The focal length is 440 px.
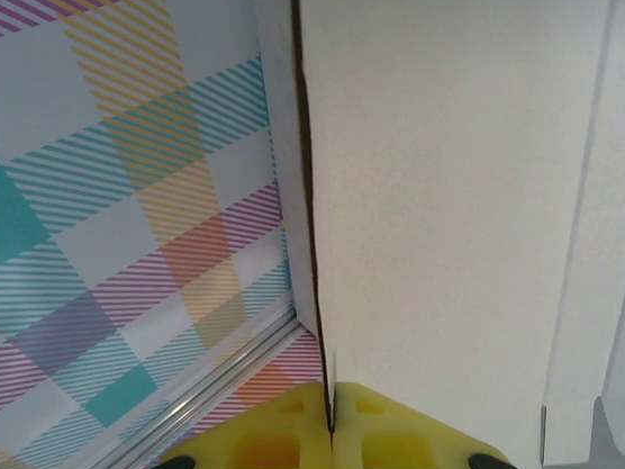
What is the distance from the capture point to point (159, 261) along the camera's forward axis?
538mm

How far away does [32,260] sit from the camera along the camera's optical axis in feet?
1.385

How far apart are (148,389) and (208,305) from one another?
16.0 cm

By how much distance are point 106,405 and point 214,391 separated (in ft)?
0.615

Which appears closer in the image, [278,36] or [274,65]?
[278,36]

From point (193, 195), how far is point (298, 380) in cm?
42.1

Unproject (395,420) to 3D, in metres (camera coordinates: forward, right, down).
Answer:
(0.073, 0.014, 0.031)

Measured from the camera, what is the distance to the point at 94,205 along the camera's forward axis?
437mm

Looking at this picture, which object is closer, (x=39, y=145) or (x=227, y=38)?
(x=39, y=145)

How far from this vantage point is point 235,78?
467 mm

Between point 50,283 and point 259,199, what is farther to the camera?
point 259,199

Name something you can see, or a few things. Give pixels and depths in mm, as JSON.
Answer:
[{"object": "plaid wall", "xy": [115, 195], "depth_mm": 447}, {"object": "metal rail", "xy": [227, 376], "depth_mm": 773}]

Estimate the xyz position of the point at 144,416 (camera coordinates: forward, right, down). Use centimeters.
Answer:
(69.7, -26.6, 28.9)

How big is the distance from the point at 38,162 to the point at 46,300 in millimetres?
157

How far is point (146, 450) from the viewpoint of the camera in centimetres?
69.7

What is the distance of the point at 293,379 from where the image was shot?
78.6 cm

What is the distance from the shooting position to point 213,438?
0.225 feet

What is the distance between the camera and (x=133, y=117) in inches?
16.33
